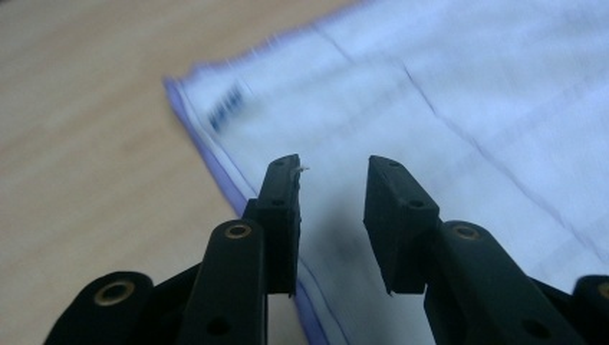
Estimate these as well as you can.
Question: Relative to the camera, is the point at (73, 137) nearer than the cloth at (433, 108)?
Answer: No.

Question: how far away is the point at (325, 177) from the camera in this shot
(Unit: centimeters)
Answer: 13.6

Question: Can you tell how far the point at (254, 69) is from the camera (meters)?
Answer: 0.177

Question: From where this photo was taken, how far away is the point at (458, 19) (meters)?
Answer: 0.172

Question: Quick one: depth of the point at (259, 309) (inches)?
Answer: 2.0

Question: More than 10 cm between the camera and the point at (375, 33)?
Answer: Yes.

